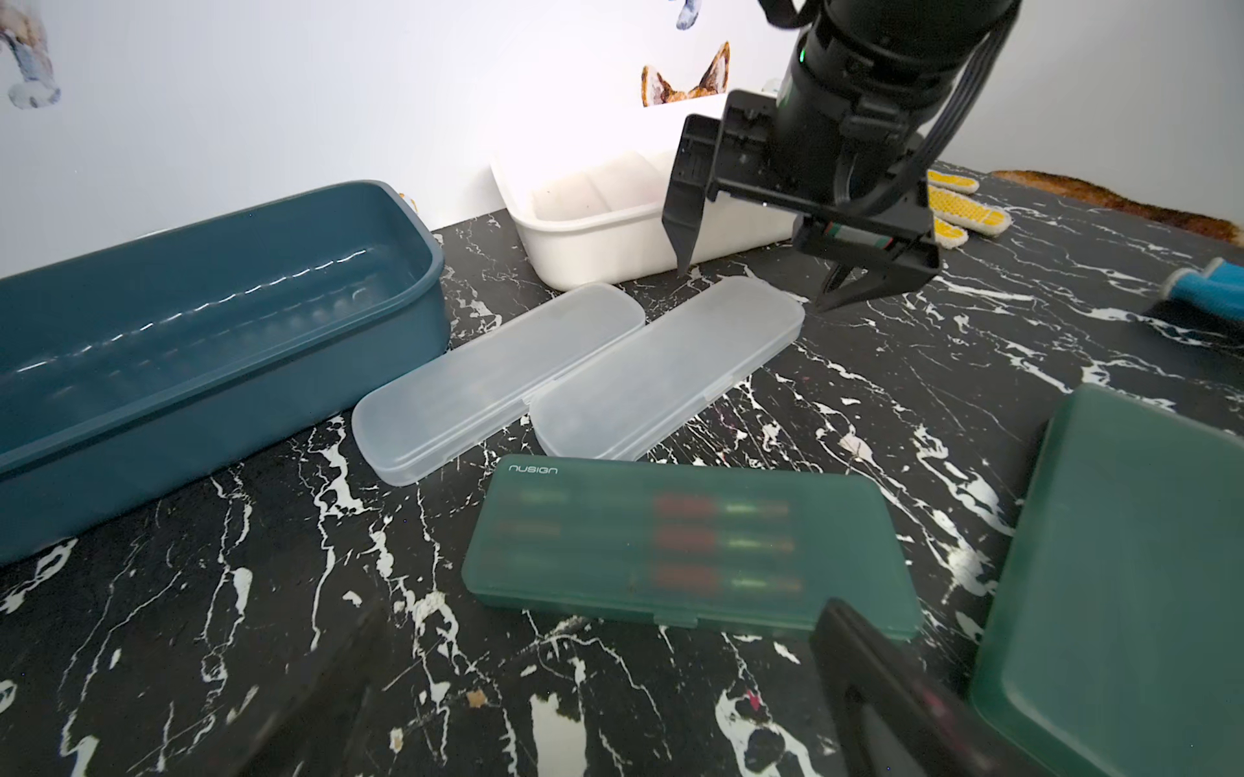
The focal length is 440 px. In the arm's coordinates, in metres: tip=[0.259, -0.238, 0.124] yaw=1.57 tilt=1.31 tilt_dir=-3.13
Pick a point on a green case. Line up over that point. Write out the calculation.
Green case: at (723, 548)
Spot straight below the gripper: (625, 746)
Error right in the image ≈ 0.048 m
Error up in the image ≈ 0.064 m
Image right, in the arm's axes = (cos(yaw), sin(yaw)) = (cos(1.57), sin(1.57)) = (0.001, 1.000)
Image up, in the arm's axes = (-sin(yaw), cos(yaw)) = (-1.000, 0.001)
Move = error right · image right + error up · image up = 0.048 · (0.001, 1.000) + 0.064 · (-1.000, 0.001) = (-0.064, 0.048) m
Target = tip + move = (0.259, -0.238) + (-0.064, 0.048) = (0.195, -0.190) m
Distance to move = √((-0.064)² + 0.048²) = 0.080 m
Already lined up (within 0.02 m)? 0.080 ≥ 0.02, so no
